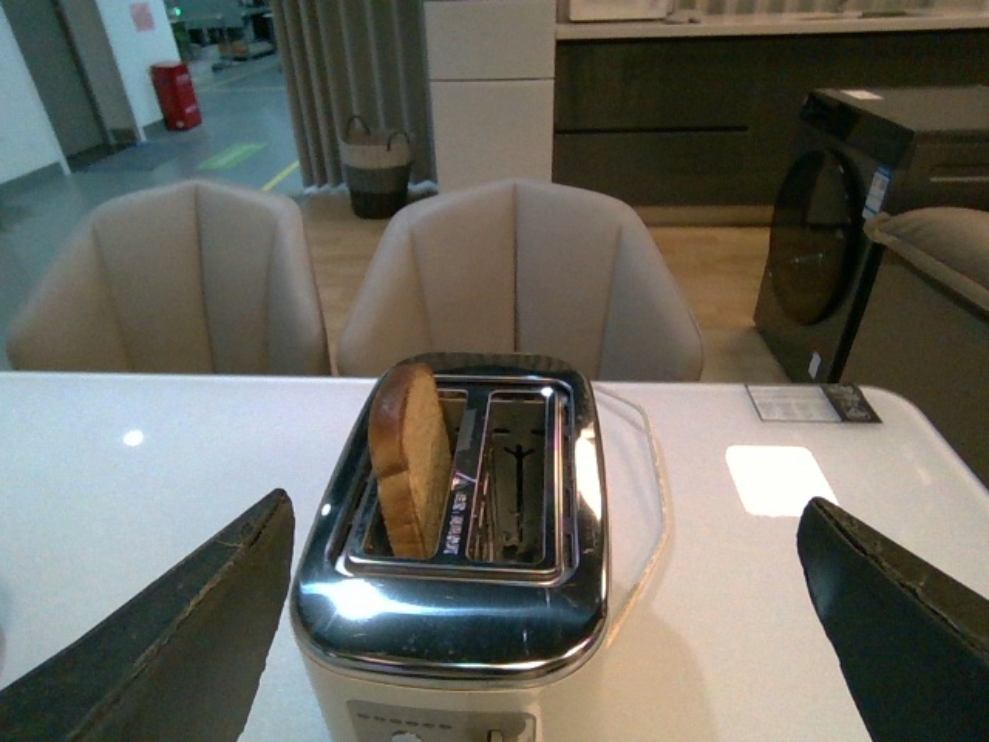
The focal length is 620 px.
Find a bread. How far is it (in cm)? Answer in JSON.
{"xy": [407, 428], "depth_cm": 32.6}
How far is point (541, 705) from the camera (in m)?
0.27
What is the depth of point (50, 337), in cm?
88.8
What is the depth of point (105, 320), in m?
0.94
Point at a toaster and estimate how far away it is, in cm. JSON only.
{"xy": [465, 645], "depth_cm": 26.0}
